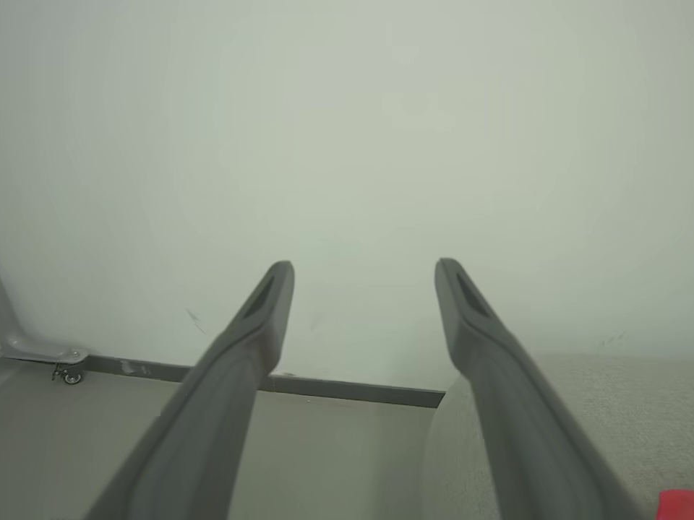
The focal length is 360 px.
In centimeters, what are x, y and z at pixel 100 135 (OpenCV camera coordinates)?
(-47.2, -23.8, 69.2)

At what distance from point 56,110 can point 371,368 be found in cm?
82.6

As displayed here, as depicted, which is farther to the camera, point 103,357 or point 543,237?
point 103,357

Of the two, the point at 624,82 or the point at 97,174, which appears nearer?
the point at 624,82

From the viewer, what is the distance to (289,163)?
662 millimetres

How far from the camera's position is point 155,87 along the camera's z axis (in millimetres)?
647

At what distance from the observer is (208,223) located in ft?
2.388

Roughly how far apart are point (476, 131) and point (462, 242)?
0.191 metres

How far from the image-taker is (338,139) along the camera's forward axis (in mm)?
633

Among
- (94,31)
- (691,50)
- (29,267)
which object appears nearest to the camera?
(691,50)

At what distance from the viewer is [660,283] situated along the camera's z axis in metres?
0.637

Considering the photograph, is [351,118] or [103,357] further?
[103,357]

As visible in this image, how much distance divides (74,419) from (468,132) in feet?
3.331

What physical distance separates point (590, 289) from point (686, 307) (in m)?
0.180

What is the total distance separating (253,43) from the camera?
59.9 centimetres

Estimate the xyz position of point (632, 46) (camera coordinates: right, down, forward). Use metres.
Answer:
(0.406, -0.304, 0.512)

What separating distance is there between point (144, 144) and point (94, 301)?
41.9cm

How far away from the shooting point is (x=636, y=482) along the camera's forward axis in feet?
0.847

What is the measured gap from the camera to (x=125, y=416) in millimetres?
788

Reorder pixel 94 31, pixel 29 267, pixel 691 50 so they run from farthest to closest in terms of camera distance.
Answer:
pixel 29 267 > pixel 94 31 > pixel 691 50

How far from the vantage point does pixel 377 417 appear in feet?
2.660

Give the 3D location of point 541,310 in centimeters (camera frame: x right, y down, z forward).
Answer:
(38.6, 10.0, 69.7)

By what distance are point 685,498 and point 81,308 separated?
1.085 metres
